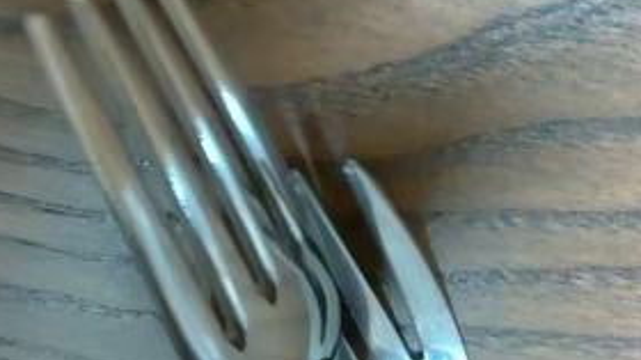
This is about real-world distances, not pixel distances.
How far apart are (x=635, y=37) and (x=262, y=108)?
39 millimetres

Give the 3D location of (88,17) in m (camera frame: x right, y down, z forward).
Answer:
(-0.024, -0.016, 0.073)

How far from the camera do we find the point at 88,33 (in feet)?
0.24

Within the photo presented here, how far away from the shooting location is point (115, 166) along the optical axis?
8.2 cm

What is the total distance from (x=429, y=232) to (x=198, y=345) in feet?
0.10

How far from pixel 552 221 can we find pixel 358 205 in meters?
0.02

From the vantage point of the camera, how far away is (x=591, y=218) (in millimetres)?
87

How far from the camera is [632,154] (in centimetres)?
8.3

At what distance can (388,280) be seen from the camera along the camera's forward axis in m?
0.09

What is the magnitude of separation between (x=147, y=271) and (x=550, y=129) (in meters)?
0.05

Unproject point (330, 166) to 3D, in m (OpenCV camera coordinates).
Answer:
(0.001, -0.002, 0.083)

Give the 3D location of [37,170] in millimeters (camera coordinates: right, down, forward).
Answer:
(-32, -1, 83)

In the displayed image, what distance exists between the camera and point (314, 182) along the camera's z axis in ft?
0.28

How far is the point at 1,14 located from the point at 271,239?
38 mm

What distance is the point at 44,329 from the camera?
0.10 m

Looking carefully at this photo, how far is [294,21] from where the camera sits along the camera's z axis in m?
0.07

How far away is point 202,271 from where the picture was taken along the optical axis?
0.09 metres
